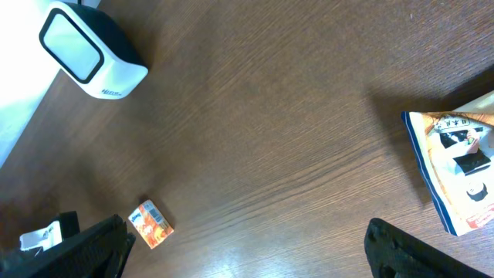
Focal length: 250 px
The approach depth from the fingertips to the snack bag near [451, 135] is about 0.124 meters.
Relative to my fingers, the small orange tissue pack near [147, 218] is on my left.
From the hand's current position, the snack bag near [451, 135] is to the right.
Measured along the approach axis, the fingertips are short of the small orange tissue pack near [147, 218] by 0.278 meters.
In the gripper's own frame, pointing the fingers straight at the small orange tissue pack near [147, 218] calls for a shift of 0.179 meters left and 0.249 meters down.
